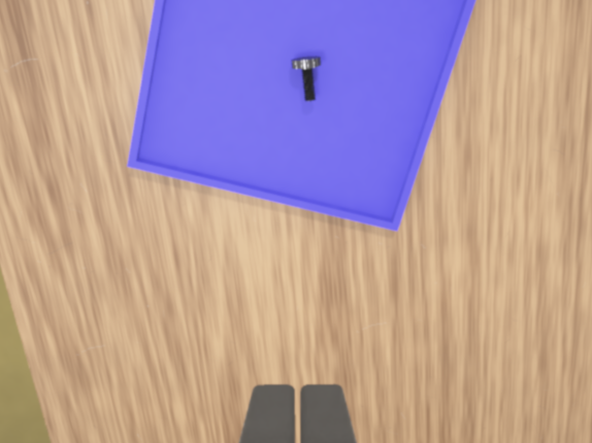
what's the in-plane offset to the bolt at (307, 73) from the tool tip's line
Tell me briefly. Slide 0.7 cm right and 1.2 cm up.
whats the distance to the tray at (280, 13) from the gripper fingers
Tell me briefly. 32.4 cm in a straight line.
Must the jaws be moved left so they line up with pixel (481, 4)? no
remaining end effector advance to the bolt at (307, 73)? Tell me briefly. Something like 30.7 cm.
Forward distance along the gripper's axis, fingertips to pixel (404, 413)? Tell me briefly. 31.5 cm or so.
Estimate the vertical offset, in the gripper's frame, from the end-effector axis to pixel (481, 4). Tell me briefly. A correction of 5.3 cm up.
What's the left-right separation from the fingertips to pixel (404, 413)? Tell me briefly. 8.7 cm right, more or less.
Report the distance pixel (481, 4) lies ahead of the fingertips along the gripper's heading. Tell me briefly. Roughly 32.3 cm ahead of the tips.
